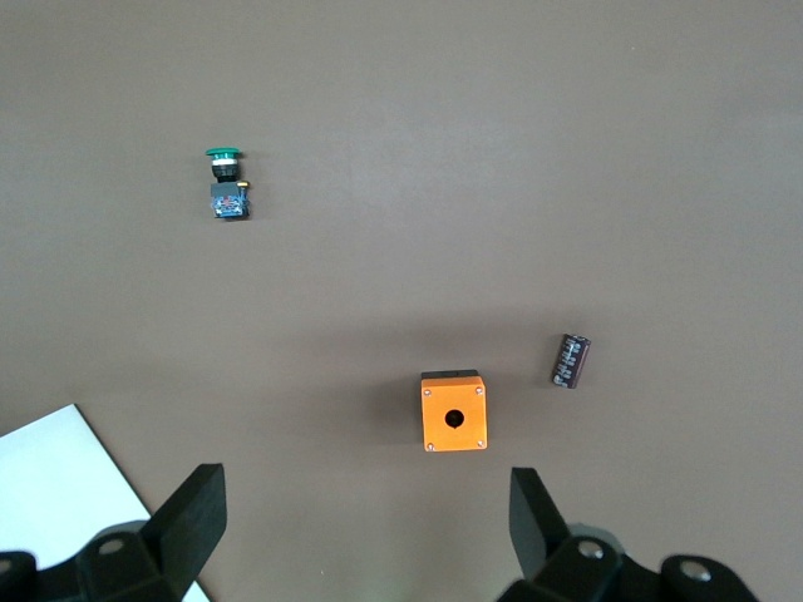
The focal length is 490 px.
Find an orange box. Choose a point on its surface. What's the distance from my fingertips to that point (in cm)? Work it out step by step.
Where the fingertips would meet: at (372, 479), depth ≈ 16.4 cm
Orange box: at (453, 395), depth ≈ 55.6 cm
Forward = object depth - fingertip depth = 55.6 - 16.4 = 39.2 cm
Right of the fingertips ≈ 6.7 cm
Down from the fingertips ≈ 4.6 cm
Straight-line distance = sqrt(forward^2 + right^2 + down^2) = sqrt(39.2^2 + 6.7^2 + 4.6^2) = 40.0 cm
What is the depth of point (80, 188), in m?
0.586
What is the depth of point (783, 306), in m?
0.589
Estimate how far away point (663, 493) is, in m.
0.632
